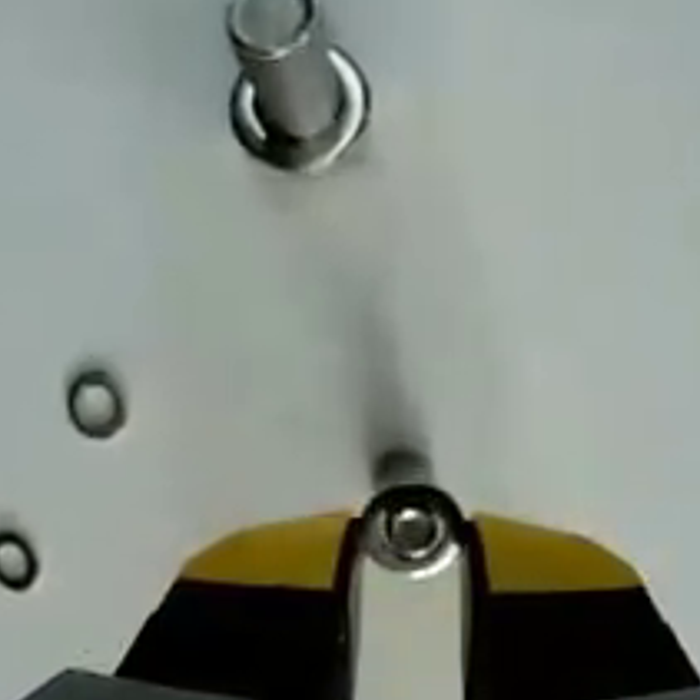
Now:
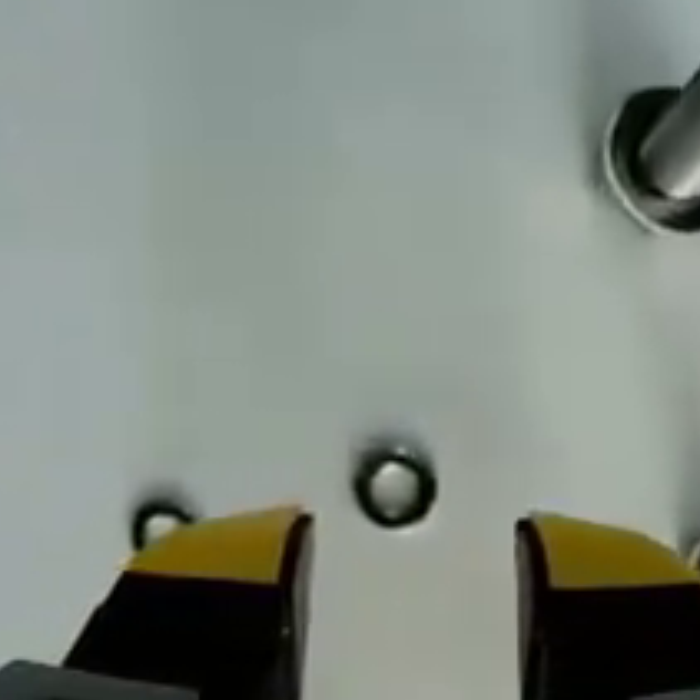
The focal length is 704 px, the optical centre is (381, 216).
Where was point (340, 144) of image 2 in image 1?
[47, 126]
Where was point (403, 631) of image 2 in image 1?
[114, 528]
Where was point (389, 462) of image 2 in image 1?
[88, 382]
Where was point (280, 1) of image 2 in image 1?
[11, 15]
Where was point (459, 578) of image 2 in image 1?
[150, 481]
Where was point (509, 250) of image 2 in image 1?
[172, 199]
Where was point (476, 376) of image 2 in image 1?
[148, 307]
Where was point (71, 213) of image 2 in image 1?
out of view
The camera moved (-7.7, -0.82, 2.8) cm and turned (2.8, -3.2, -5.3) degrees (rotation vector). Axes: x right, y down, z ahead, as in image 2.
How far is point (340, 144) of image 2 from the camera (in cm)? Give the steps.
Match in image 1: (47, 126)
Lens distortion: too large to triangulate
Depth by eye ≈ 17.3 cm
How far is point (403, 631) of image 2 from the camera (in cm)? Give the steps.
Match in image 1: (114, 528)
Lens distortion: too large to triangulate
Depth by eye ≈ 14.2 cm
